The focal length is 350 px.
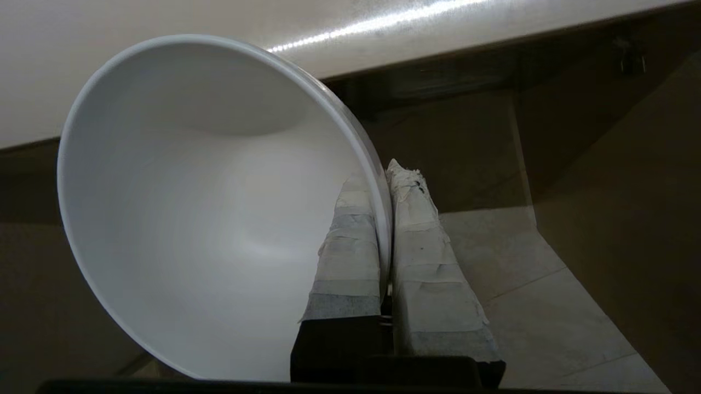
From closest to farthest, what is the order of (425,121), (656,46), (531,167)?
(656,46) → (531,167) → (425,121)

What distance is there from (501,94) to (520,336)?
81.4cm

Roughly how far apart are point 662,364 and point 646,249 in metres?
0.146

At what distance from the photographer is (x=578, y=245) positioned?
2.212 ft

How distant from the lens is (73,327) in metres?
1.030

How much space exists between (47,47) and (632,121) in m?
0.604

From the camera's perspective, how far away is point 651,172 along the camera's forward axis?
0.355 m

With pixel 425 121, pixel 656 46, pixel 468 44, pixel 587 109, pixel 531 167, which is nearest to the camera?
pixel 468 44

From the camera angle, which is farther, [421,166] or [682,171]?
[421,166]

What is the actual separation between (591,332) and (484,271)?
15.07 inches

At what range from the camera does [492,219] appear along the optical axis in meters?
1.156

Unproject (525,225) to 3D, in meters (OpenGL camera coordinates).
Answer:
(0.559, -0.080, -1.131)

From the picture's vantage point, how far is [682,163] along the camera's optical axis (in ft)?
1.006

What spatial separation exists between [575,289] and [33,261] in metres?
1.601

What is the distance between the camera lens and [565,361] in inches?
46.31

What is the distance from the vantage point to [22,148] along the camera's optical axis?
1.186 ft

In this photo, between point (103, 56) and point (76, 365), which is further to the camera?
point (76, 365)

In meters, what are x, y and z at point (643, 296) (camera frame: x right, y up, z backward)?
(0.363, -0.119, -0.433)

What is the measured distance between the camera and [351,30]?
266 millimetres

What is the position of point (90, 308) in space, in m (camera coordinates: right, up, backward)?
(-0.807, -0.333, -1.079)

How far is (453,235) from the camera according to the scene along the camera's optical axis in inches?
47.24

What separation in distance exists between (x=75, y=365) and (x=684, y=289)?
1382 mm

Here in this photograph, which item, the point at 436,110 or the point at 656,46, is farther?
the point at 436,110
